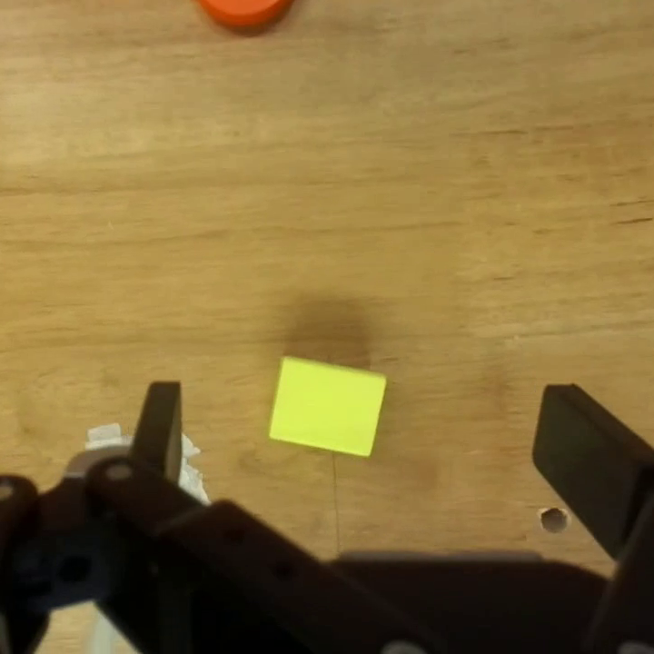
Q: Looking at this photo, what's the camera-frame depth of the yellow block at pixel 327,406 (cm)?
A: Roughly 21.8 cm.
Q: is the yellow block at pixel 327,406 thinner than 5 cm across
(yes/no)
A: Yes.
